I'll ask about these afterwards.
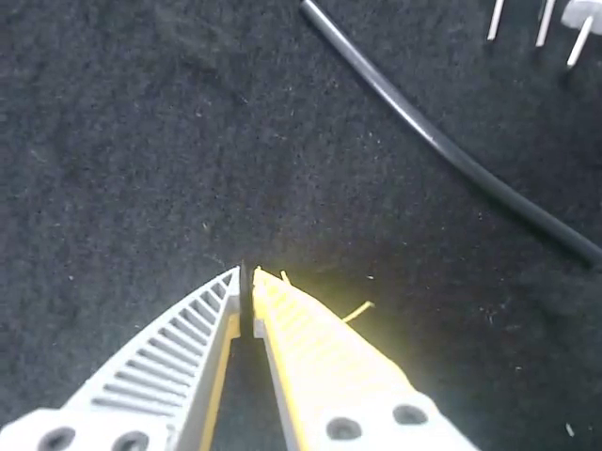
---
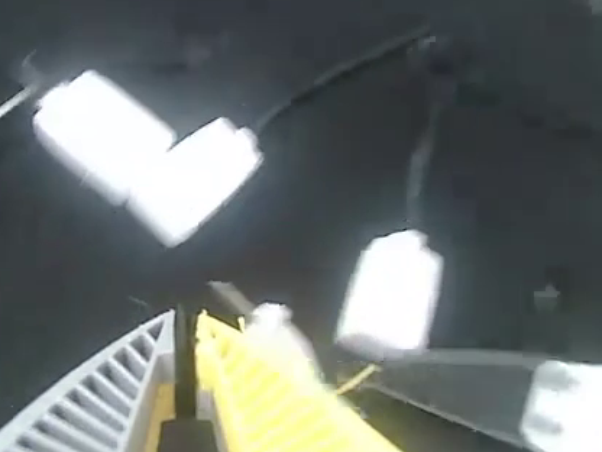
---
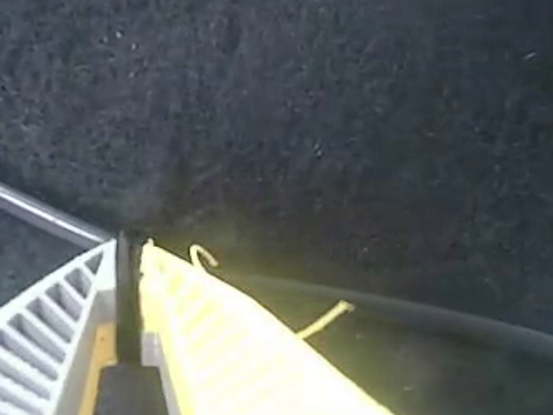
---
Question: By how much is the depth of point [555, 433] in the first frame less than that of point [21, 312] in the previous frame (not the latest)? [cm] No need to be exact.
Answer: 14

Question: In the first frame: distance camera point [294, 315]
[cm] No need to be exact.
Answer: 10

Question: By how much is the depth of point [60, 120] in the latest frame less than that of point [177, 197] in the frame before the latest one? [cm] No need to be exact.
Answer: 15

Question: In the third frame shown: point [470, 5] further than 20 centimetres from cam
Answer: no

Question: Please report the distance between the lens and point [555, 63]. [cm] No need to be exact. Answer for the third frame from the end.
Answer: 12

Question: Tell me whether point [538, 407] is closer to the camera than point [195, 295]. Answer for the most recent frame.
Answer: no

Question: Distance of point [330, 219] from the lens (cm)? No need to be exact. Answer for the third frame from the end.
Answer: 12

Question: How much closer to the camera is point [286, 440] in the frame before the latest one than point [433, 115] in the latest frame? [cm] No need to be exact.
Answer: 4

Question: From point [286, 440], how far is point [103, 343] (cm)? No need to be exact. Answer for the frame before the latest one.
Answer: 18

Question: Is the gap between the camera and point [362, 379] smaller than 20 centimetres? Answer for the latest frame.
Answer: yes

